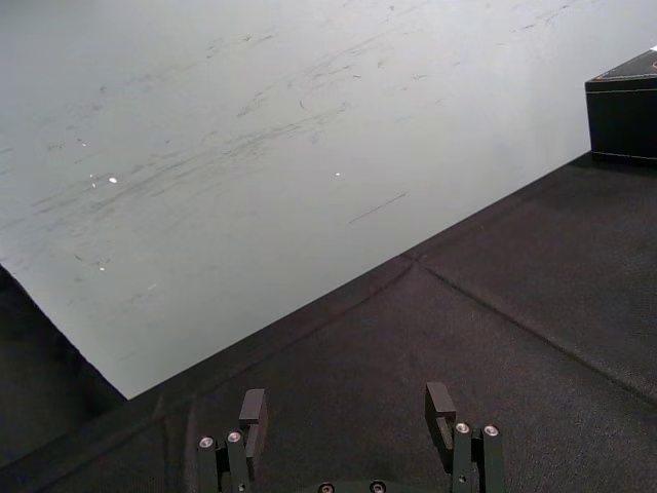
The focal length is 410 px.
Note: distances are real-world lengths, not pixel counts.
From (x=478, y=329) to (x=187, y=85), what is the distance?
50.3 cm

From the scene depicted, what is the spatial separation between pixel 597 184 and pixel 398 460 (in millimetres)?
435

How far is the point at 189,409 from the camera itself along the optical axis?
455 mm

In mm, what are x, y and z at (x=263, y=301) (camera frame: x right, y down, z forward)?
(-115, 92, 685)

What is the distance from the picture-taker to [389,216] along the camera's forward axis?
2.301ft

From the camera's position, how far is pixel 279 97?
607mm

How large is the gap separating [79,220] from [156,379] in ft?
0.927

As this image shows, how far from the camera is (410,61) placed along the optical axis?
2.088ft

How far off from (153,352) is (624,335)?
0.632 m

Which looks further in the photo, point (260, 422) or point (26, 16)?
point (26, 16)

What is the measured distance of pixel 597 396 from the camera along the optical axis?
0.851 ft

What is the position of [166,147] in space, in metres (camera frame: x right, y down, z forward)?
(-0.240, -0.144, 0.588)

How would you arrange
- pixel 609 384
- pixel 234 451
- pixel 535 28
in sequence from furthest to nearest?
pixel 535 28 > pixel 609 384 > pixel 234 451

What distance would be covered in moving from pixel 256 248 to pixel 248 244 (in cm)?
1.3

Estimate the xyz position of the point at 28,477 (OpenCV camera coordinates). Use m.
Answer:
(-0.337, 0.256, 0.449)

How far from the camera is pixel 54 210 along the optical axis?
22.90 inches

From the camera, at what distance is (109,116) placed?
56.9cm

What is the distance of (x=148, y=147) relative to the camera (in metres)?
0.585

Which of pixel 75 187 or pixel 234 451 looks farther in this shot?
pixel 75 187

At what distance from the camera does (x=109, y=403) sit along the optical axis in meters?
0.595

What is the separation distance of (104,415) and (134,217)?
274 mm

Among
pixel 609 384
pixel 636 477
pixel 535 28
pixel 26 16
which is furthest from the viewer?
pixel 535 28
